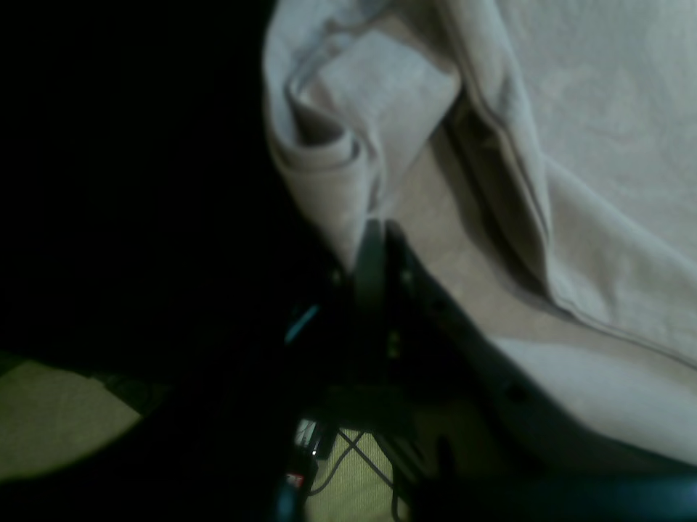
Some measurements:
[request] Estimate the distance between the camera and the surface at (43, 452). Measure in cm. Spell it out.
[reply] Seventy-three centimetres.
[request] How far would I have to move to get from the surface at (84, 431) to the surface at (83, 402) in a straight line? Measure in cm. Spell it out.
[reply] Five centimetres.
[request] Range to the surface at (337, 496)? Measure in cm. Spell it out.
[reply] Ninety-three centimetres.
